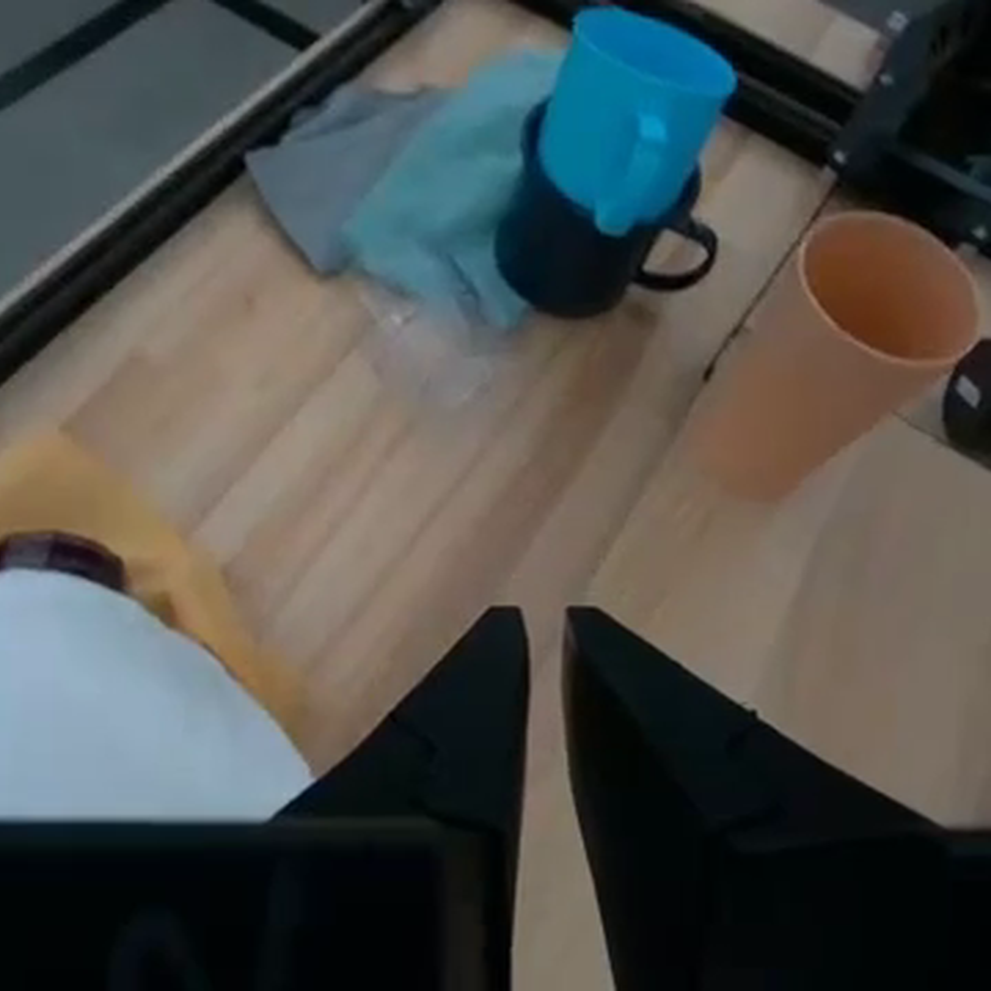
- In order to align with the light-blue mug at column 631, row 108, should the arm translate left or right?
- Confirmed: right.
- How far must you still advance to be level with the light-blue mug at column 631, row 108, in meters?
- Looks like 0.362 m.
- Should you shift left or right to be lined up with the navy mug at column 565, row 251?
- From what I can see, right.
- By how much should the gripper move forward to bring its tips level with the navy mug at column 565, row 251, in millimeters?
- About 412 mm, forward only.
